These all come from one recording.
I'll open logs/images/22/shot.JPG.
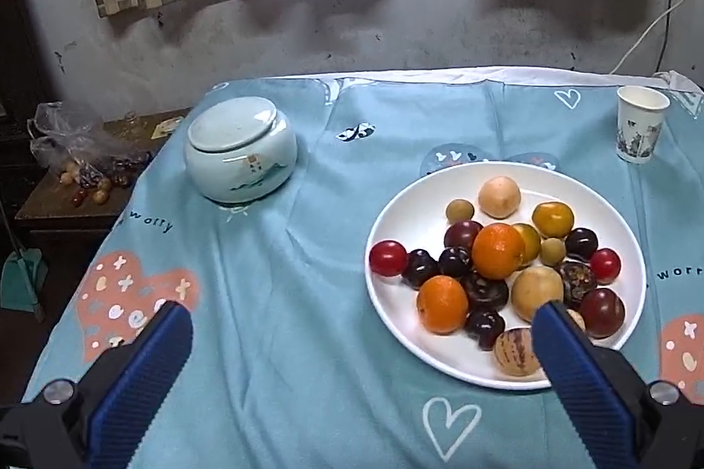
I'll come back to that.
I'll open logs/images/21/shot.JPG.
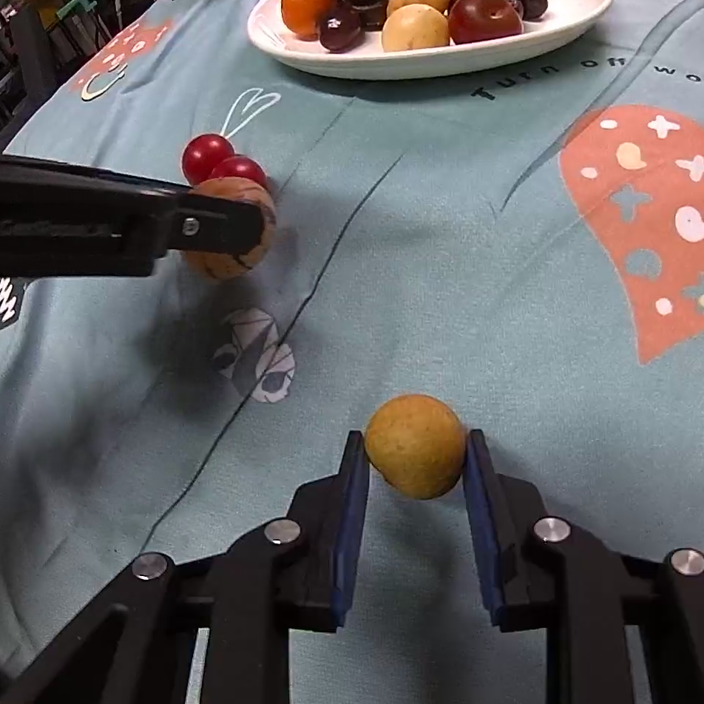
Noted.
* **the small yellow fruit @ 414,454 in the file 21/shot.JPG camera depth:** 10 centimeters
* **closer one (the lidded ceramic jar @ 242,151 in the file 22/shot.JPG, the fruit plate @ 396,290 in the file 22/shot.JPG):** the fruit plate
